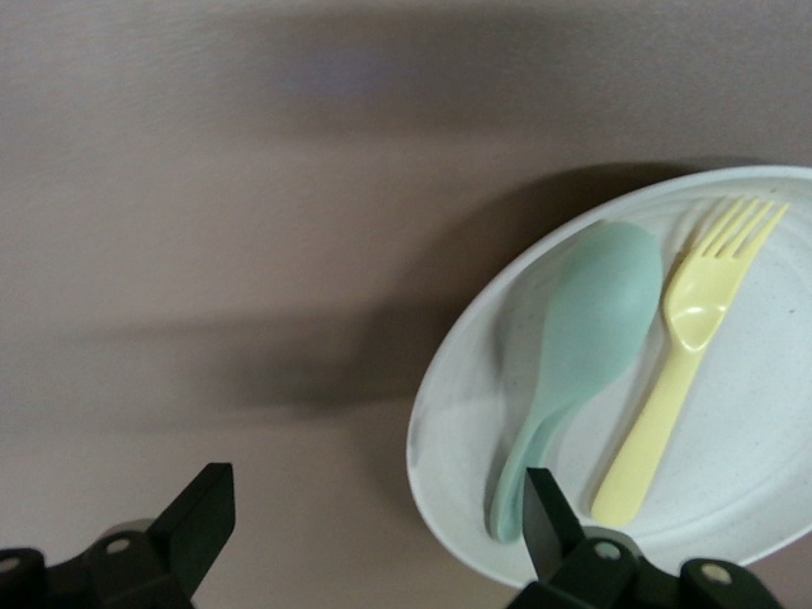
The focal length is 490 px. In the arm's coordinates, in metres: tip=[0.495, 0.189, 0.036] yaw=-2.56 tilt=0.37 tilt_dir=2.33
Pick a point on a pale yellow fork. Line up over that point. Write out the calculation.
Pale yellow fork: pixel (674, 367)
Where the gripper would land: (377, 417)
Gap right in the image ≈ 0.117 m
Gap up in the image ≈ 0.023 m
Image right, in the arm's axes = (cos(yaw), sin(yaw)) = (cos(-2.56), sin(-2.56)) = (-0.836, -0.549)
Image up, in the arm's axes = (-sin(yaw), cos(yaw)) = (0.549, -0.836)
Move = gap right × image right + gap up × image up = 0.117 × (-0.836, -0.549) + 0.023 × (0.549, -0.836) = (-0.085, -0.083) m
Target = tip + move = (0.495, 0.189) + (-0.085, -0.083) = (0.410, 0.106) m
Length of the move = √((-0.085)² + (-0.083)²) = 0.119 m
Lined up before moving (within 0.02 m)? 0.119 ≥ 0.02, so no
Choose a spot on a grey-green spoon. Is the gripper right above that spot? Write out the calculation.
Grey-green spoon: pixel (584, 331)
Where the gripper would land: (377, 417)
Gap right in the image ≈ 0.071 m
Gap up in the image ≈ 0.049 m
Image right, in the arm's axes = (cos(yaw), sin(yaw)) = (cos(-2.56), sin(-2.56)) = (-0.836, -0.549)
Image up, in the arm's axes = (-sin(yaw), cos(yaw)) = (0.549, -0.836)
Move = gap right × image right + gap up × image up = 0.071 × (-0.836, -0.549) + 0.049 × (0.549, -0.836) = (-0.032, -0.080) m
Target = tip + move = (0.495, 0.189) + (-0.032, -0.080) = (0.463, 0.109) m
Length of the move = √((-0.032)² + (-0.080)²) = 0.086 m
Lined up (within 0.02 m)? 0.086 ≥ 0.02, so no
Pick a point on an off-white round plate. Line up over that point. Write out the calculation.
Off-white round plate: pixel (749, 432)
Where the gripper would land: (377, 417)
Gap right in the image ≈ 0.166 m
Gap up in the image ≈ -0.019 m
Image right, in the arm's axes = (cos(yaw), sin(yaw)) = (cos(-2.56), sin(-2.56)) = (-0.836, -0.549)
Image up, in the arm's axes = (-sin(yaw), cos(yaw)) = (0.549, -0.836)
Move = gap right × image right + gap up × image up = 0.166 × (-0.836, -0.549) + (-0.019) × (0.549, -0.836) = (-0.149, -0.075) m
Target = tip + move = (0.495, 0.189) + (-0.149, -0.075) = (0.346, 0.114) m
Length of the move = √((-0.149)² + (-0.075)²) = 0.167 m
Lined up before moving (within 0.02 m)? 0.167 ≥ 0.02, so no
